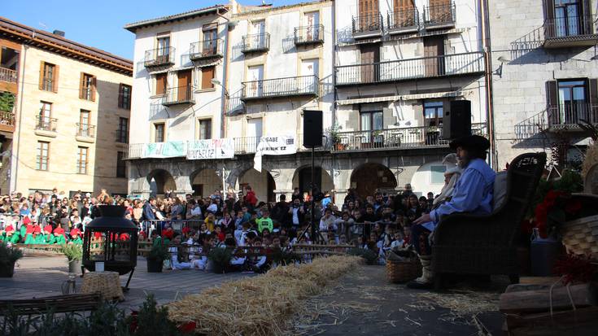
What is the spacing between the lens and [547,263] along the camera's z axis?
3959mm

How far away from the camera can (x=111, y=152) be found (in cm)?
3347

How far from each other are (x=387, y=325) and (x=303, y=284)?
4.34 ft

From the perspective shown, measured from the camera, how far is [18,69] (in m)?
28.5

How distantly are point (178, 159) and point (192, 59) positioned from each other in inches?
234

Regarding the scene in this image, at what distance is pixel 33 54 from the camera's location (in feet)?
95.1

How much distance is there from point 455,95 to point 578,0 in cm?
644

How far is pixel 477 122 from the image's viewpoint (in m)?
20.5

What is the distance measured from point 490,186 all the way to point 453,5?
19332mm

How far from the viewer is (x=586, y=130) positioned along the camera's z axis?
4953mm

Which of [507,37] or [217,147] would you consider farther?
[217,147]

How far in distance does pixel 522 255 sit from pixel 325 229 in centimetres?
783

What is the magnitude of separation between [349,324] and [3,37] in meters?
31.8

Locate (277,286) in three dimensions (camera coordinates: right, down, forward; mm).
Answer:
(-180, 973, 3732)

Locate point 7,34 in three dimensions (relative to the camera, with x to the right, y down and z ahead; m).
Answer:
(-17.59, -8.06, 27.52)

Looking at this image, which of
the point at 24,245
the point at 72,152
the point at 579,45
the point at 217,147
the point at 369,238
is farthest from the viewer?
the point at 72,152

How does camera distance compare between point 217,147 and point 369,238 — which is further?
point 217,147

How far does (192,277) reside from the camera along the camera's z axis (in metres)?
8.32

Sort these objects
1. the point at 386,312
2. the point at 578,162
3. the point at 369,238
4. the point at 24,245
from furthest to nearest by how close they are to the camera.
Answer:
the point at 24,245 → the point at 369,238 → the point at 578,162 → the point at 386,312

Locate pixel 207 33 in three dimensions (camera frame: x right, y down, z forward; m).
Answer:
(-5.45, -8.03, 27.25)

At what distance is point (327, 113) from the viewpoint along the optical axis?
2341cm

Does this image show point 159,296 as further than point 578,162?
No

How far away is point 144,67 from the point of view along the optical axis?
2883cm
